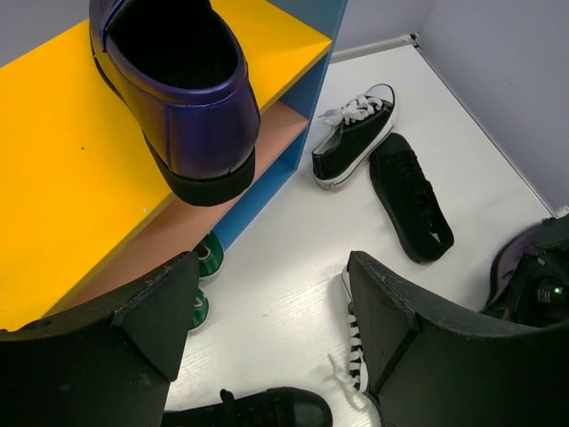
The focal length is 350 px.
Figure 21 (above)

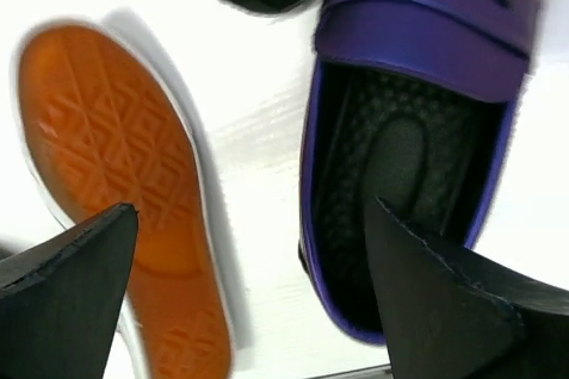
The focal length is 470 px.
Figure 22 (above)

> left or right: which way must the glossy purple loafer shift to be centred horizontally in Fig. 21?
right
